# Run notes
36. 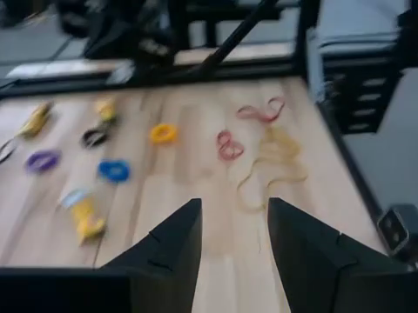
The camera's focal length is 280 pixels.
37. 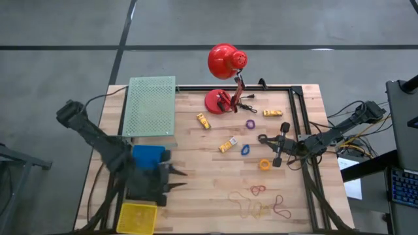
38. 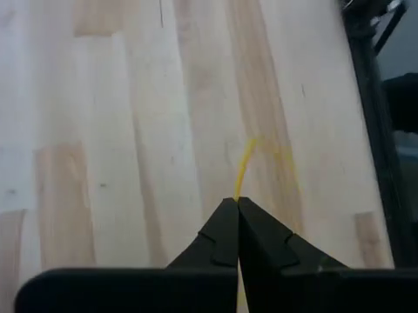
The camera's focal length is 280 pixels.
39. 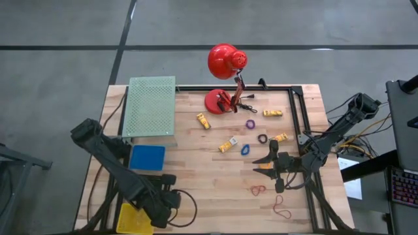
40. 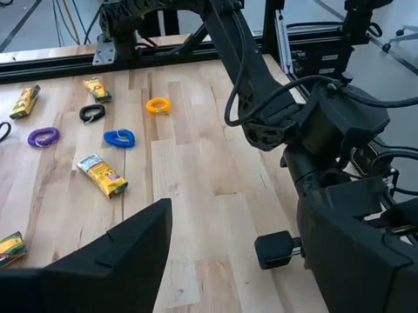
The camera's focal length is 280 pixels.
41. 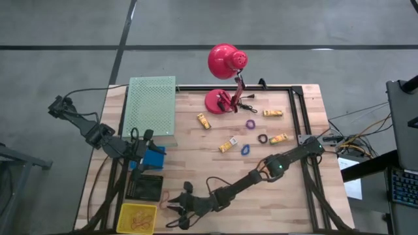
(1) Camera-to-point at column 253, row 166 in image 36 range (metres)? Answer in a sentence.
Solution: The photo places the point at column 253, row 166 in image 36 at a depth of 0.457 metres.
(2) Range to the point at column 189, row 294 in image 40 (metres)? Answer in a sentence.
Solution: The range from the camera to the point at column 189, row 294 in image 40 is 0.312 metres.
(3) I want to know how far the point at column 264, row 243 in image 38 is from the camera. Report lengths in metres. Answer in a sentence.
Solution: The photo places the point at column 264, row 243 in image 38 at a depth of 0.069 metres.
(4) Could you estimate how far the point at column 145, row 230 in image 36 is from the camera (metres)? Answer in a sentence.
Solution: The range from the camera to the point at column 145, row 230 in image 36 is 0.387 metres.
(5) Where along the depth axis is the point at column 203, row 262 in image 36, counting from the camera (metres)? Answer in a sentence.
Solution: The depth of the point at column 203, row 262 in image 36 is 0.347 metres.
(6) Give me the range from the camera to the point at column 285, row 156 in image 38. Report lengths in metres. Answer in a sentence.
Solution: The depth at the point at column 285, row 156 in image 38 is 0.228 metres.
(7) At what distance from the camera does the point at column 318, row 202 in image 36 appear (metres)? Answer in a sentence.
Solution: The estimated depth of the point at column 318, row 202 in image 36 from the camera is 0.397 metres.
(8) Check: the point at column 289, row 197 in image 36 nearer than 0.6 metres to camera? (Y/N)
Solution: Y
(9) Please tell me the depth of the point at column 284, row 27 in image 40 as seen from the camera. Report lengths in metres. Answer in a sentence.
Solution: The depth at the point at column 284, row 27 in image 40 is 0.664 metres.
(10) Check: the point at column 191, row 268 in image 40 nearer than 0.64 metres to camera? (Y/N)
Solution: Y
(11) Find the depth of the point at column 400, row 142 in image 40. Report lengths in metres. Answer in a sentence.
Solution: The z-distance from the camera to the point at column 400, row 142 in image 40 is 1.692 metres.
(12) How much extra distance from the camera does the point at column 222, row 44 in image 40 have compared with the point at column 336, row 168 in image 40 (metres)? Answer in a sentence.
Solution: Subtracting the depth of the point at column 336, row 168 in image 40 from that of the point at column 222, row 44 in image 40 gives 0.057 metres.
